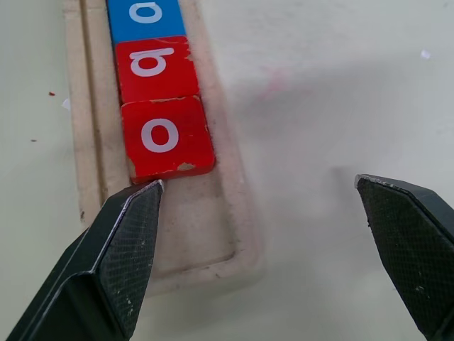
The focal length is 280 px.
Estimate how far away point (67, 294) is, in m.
0.054
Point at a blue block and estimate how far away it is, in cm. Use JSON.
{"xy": [136, 19], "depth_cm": 11.9}
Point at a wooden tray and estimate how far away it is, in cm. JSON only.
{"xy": [207, 237], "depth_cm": 9.7}
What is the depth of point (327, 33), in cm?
13.9
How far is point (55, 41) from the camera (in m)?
0.116
